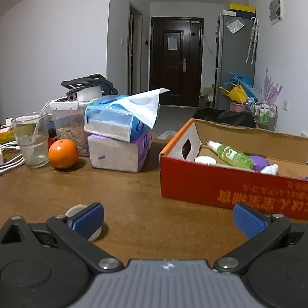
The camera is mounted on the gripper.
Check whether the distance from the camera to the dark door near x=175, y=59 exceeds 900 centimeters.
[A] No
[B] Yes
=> A
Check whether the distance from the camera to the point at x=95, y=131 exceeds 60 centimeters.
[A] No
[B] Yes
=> A
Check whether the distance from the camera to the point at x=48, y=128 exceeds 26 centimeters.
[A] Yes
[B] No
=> A
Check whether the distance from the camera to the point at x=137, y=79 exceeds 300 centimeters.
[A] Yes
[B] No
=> A
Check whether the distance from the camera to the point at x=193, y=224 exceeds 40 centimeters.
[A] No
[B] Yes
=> A
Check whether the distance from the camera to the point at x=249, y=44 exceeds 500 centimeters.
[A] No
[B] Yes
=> A
